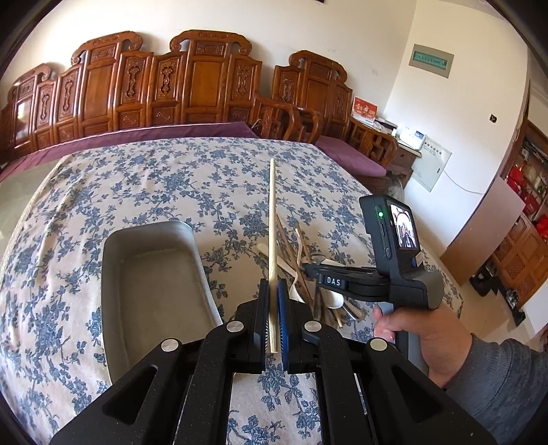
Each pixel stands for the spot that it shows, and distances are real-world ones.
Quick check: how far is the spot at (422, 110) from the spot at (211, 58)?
178.4 cm
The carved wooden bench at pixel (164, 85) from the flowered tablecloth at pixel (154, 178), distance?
97.5 cm
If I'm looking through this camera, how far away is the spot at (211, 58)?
92.2 cm
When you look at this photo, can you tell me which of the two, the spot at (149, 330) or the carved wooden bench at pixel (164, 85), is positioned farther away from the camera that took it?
the carved wooden bench at pixel (164, 85)
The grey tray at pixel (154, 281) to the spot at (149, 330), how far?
7.0 cm
